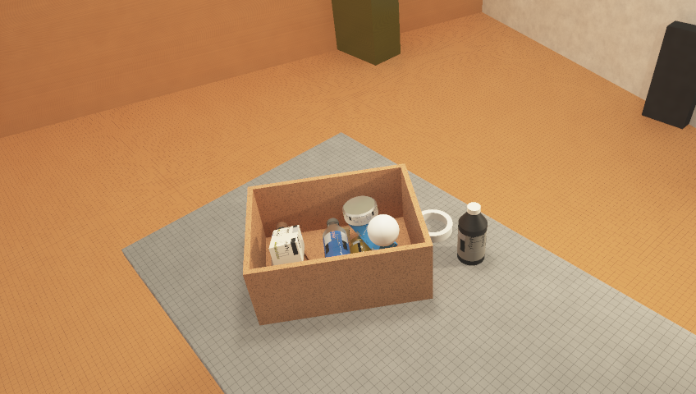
- the ball at <382, 230> camera depth: 1.1 m
- dist the box at <286, 245> to the can at <359, 210>: 0.2 m
- farther from camera (the spot at pixel <652, 294> vs the box at <286, 245>): the spot at pixel <652, 294>
- foreground pick, the spot at pixel <510, 201> vs the bottle at <472, 235>: the bottle at <472, 235>
- distance camera to the can at <359, 210>: 1.3 m
- the spot at pixel <208, 369> distance from viewpoint: 1.1 m
